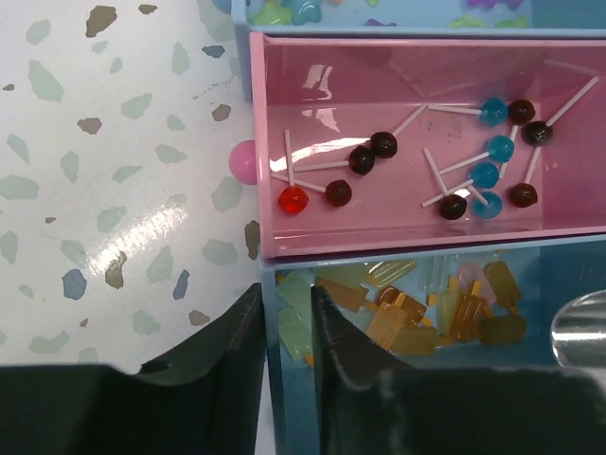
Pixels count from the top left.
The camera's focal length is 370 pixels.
Check whether point (81,418) lies at a greater depth than point (87,324).
A. No
B. Yes
A

What's the range from the camera to point (299,64)?
A. 24.0 cm
B. 39.9 cm
C. 8.7 cm
D. 14.5 cm
D

Could you estimate how far point (479,242) is from the camera?
A. 8.0 cm
B. 43.9 cm
C. 14.1 cm
D. 24.9 cm
C

Camera-to-point (87,246) range?
A. 48.6 cm
B. 30.3 cm
C. 18.8 cm
D. 78.2 cm
C

Depth comparison between point (481,239) and point (385,346): which is farther?
A. point (385,346)
B. point (481,239)
A

Not the pixel distance, the real one: how far is point (81,418) from point (385,346)?
A. 35.2 cm
B. 18.5 cm
C. 9.7 cm
D. 66.9 cm
B

